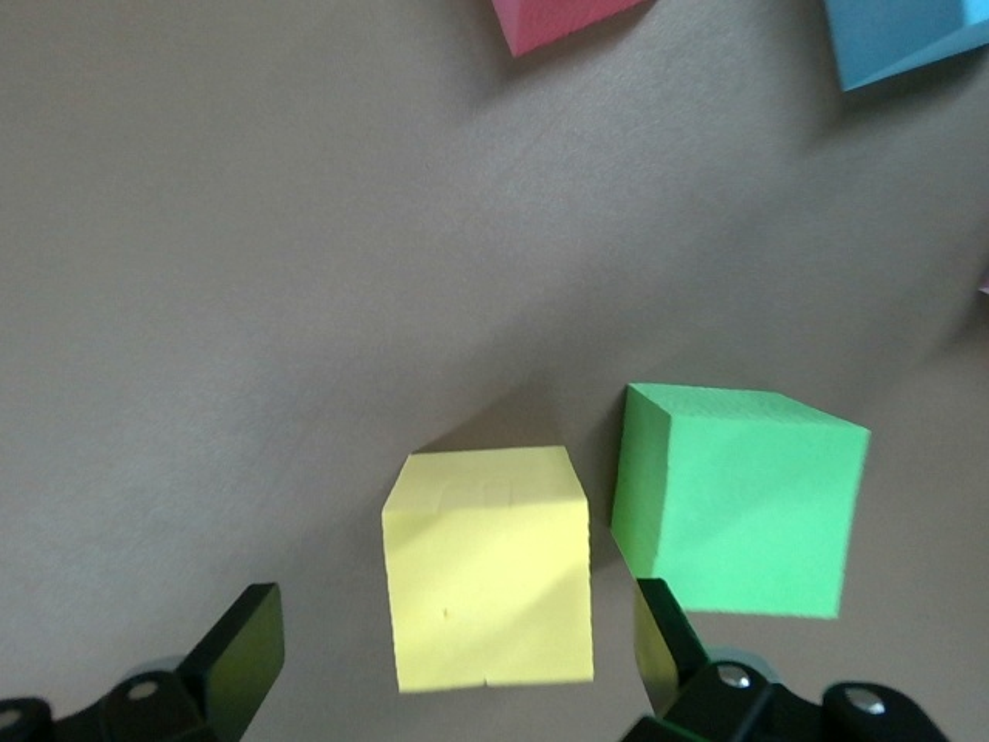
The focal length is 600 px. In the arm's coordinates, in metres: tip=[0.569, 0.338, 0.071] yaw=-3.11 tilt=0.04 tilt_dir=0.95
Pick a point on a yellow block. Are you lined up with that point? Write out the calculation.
Yellow block: at (489, 568)
Going straight down, the gripper lands at: (463, 560)
Gap right in the picture: about 0.008 m
Gap up in the picture: about -0.002 m
Picture right, in the arm's axes = (cos(yaw), sin(yaw)) = (cos(-3.11), sin(-3.11)) = (-1.000, -0.032)
Picture up, in the arm's axes = (-sin(yaw), cos(yaw)) = (0.032, -1.000)
Move = gap right * picture right + gap up * picture up = 0.008 * (-1.000, -0.032) + (-0.002) * (0.032, -1.000) = (-0.008, 0.002) m
New position = tip + move = (0.569, 0.338) + (-0.008, 0.002) = (0.561, 0.340) m
Length of the move = sqrt((-0.008)^2 + 0.002^2) = 0.008 m
Lined up (within 0.02 m)? 0.008 < 0.02, so yes
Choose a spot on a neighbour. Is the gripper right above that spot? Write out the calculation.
Neighbour: at (744, 496)
Going straight down, the gripper lands at: (463, 560)
Gap right in the picture: about 0.085 m
Gap up in the picture: about 0.018 m
Picture right, in the arm's axes = (cos(yaw), sin(yaw)) = (cos(-3.11), sin(-3.11)) = (-1.000, -0.032)
Picture up, in the arm's axes = (-sin(yaw), cos(yaw)) = (0.032, -1.000)
Move = gap right * picture right + gap up * picture up = 0.085 * (-1.000, -0.032) + 0.018 * (0.032, -1.000) = (-0.084, -0.021) m
New position = tip + move = (0.569, 0.338) + (-0.084, -0.021) = (0.485, 0.317) m
Length of the move = sqrt((-0.084)^2 + (-0.021)^2) = 0.087 m
Lined up (within 0.02 m)? 0.087 >= 0.02, so no
